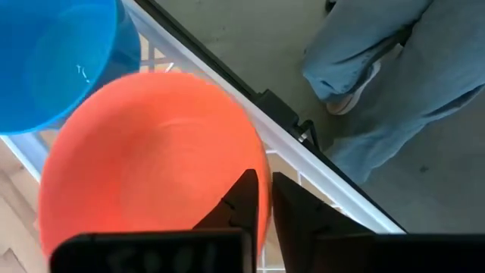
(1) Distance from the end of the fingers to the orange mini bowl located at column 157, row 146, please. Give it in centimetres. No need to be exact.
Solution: Around 7 centimeters, I'd say.
